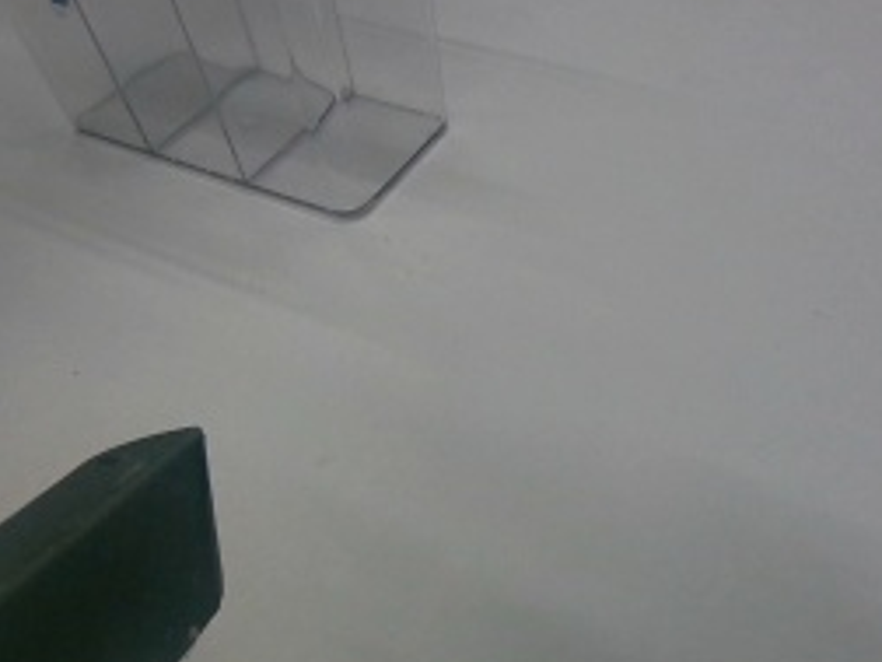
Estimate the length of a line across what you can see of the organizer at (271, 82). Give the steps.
True size ~ 13.3 cm
Edge pixels: (57, 99), (442, 99)
Size in pixels = 442 - 57 = 385 px
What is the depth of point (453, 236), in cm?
22.6
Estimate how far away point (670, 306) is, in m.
0.20
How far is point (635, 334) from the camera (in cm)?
20.0
